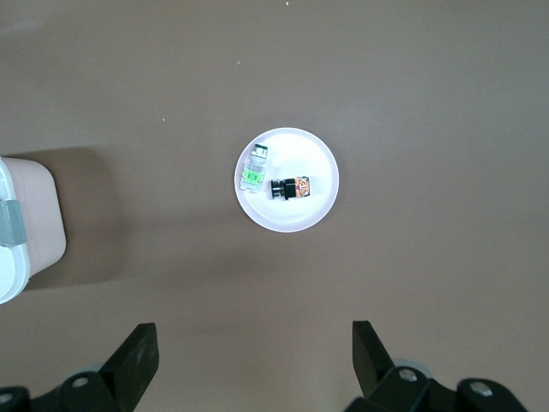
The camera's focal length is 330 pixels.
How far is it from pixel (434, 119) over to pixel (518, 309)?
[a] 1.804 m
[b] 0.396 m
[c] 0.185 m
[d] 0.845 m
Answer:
b
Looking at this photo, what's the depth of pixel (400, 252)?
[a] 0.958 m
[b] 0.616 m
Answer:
b
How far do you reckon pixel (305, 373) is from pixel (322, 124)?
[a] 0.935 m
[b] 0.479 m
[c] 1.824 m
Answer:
b
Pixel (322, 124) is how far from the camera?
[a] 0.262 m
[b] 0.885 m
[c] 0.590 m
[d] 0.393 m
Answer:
c
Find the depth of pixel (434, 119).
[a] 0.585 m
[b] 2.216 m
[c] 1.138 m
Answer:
a
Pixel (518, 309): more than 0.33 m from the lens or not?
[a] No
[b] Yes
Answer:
b
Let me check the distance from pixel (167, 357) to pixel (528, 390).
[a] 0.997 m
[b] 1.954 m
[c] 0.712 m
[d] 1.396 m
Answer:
c
